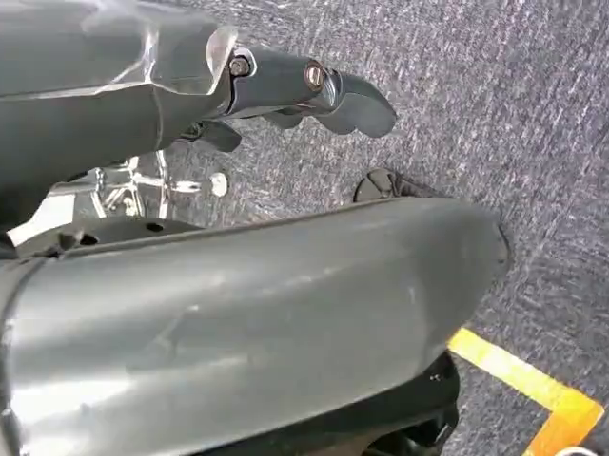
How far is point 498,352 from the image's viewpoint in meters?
0.611

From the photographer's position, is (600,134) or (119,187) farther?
(119,187)

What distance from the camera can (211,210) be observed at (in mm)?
883

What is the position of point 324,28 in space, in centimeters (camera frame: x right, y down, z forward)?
(3.3, -32.7, 67.5)

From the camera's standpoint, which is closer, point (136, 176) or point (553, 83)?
point (553, 83)

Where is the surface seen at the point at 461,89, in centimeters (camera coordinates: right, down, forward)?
(21.5, -19.1, 57.9)

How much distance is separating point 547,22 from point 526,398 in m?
0.502

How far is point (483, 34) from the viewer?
0.552 metres

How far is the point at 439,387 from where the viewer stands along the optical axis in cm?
23.5

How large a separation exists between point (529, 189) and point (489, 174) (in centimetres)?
5.3

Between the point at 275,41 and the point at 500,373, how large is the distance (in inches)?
25.71

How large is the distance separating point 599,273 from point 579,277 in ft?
0.075

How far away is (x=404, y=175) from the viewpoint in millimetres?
642

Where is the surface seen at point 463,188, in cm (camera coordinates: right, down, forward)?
(22.6, -5.6, 59.9)

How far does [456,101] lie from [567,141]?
0.483 feet

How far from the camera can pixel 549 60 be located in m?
0.518

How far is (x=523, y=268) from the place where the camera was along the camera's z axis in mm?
574

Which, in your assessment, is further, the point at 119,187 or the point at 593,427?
the point at 119,187

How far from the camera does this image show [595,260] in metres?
0.528

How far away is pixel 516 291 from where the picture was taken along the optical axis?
58.4cm

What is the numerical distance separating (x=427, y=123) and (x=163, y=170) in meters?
0.586
